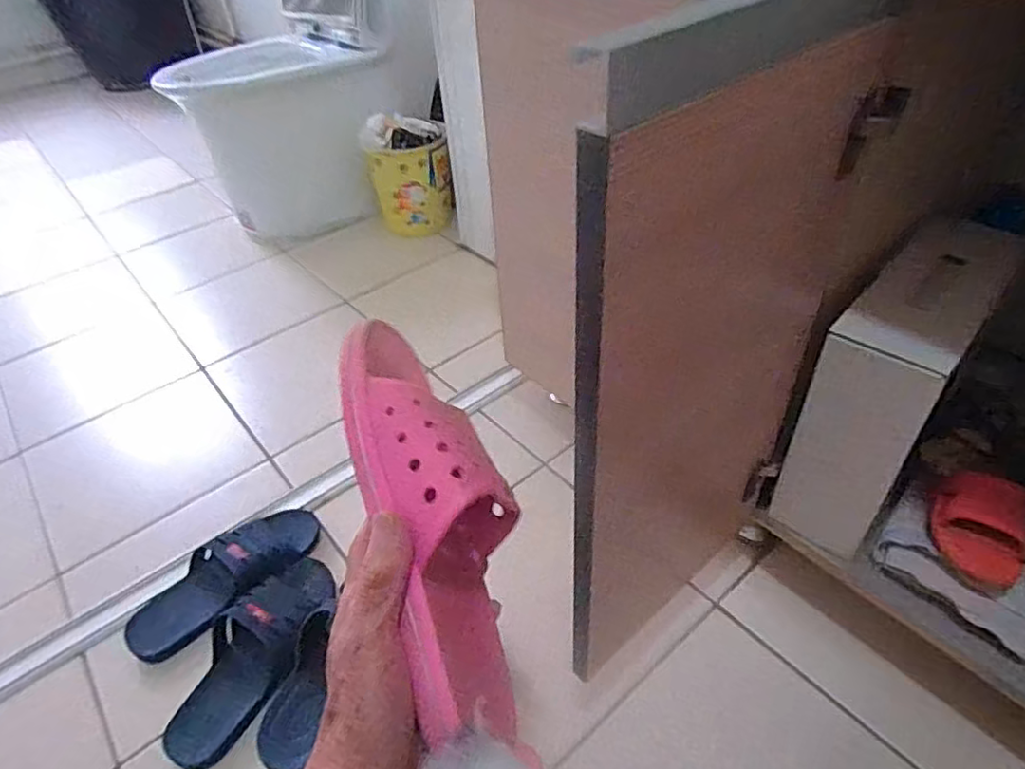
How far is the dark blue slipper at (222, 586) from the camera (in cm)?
89.8
